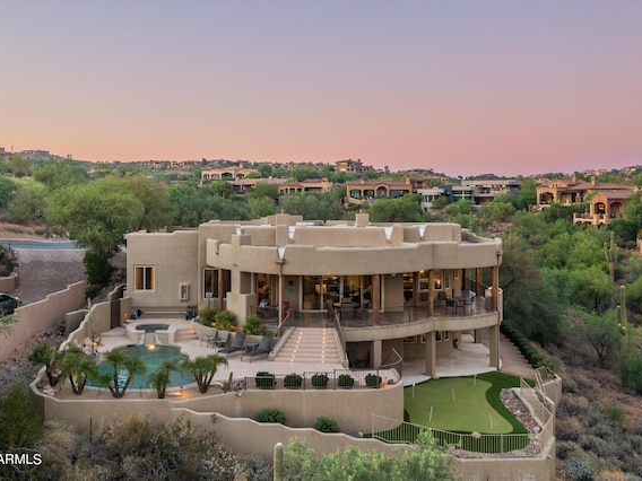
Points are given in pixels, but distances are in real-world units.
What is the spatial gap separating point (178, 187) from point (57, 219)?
34829 mm

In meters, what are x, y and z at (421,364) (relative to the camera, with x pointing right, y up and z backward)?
(4.90, -6.06, -27.22)

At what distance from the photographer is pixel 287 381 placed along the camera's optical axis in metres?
19.3

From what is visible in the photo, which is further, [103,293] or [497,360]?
[103,293]

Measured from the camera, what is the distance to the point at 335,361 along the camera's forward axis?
22.1 meters

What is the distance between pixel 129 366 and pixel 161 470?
4125mm

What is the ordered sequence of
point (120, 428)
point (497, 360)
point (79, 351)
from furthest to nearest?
point (497, 360), point (79, 351), point (120, 428)

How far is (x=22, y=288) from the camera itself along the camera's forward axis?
112ft

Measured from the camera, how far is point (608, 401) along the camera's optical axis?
28.9 metres

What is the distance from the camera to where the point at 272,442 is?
18.0 m

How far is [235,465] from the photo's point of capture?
55.9ft

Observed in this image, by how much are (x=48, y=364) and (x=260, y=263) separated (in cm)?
998

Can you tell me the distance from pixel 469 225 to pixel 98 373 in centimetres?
6618

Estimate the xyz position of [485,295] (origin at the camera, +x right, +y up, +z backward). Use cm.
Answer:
(912, -304, -3082)

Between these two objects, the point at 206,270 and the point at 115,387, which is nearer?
the point at 115,387

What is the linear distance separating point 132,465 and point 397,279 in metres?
15.8

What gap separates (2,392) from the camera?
19930mm

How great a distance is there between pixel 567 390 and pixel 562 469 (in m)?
9.80

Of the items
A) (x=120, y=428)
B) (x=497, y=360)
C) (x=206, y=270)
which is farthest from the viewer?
(x=206, y=270)

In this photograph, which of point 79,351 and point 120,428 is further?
point 79,351

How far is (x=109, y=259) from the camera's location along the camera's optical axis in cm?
3912

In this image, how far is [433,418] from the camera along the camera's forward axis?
794 inches

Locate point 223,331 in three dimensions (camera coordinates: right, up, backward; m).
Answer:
(-4.63, -4.32, -26.40)
